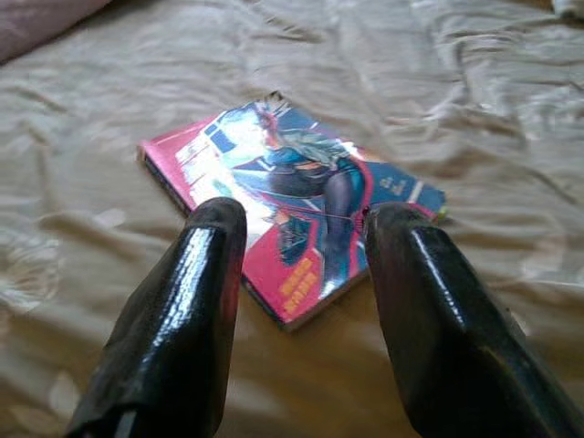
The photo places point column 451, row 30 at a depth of 55.3 centimetres.
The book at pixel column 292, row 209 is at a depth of 25.1 centimetres.
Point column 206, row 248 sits 6.9 centimetres from the camera.
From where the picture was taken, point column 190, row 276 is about 6.3 centimetres away.
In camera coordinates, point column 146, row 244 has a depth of 24.2 centimetres.
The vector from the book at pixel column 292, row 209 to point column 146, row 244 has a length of 10.0 centimetres.
